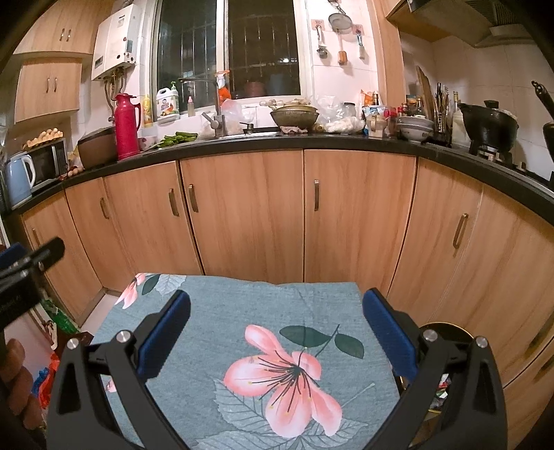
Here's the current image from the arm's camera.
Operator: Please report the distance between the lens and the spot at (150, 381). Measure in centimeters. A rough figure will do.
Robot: 26cm.
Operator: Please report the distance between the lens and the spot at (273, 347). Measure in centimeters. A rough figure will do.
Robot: 35cm.
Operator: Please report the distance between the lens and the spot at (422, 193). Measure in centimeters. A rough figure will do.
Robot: 60cm.
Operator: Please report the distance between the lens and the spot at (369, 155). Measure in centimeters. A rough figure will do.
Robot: 62cm.
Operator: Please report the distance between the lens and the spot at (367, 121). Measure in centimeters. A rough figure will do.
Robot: 80cm.
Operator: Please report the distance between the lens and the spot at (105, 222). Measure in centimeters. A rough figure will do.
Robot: 77cm.
